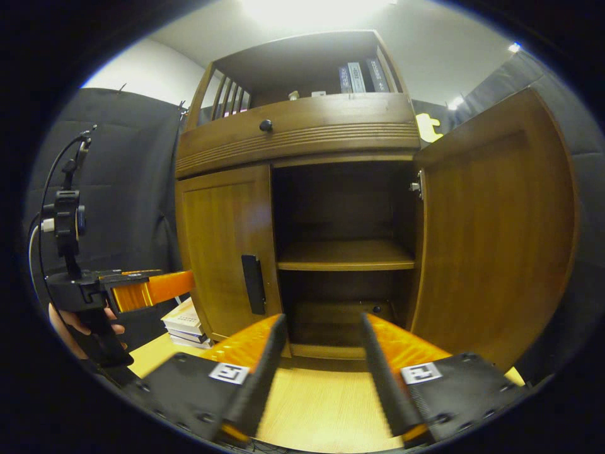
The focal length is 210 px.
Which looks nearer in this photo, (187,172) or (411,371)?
(411,371)

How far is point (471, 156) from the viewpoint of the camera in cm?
13.7

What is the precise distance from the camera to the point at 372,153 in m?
0.321

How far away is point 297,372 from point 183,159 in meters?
0.738

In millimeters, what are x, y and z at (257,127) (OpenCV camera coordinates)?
(-98, -231, 363)

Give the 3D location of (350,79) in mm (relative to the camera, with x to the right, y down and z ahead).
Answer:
(116, -472, 412)

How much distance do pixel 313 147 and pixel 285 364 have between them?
0.688 meters

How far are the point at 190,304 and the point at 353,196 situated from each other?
78.3cm

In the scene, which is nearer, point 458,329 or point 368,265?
point 458,329

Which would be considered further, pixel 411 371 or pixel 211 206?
pixel 211 206

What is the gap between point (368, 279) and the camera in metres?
0.676

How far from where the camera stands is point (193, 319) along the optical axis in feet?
1.831

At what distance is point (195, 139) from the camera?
16.03 inches

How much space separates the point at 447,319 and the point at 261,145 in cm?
45.2

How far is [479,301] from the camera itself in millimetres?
128

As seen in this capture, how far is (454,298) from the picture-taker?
18.0cm

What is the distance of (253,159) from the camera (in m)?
0.372
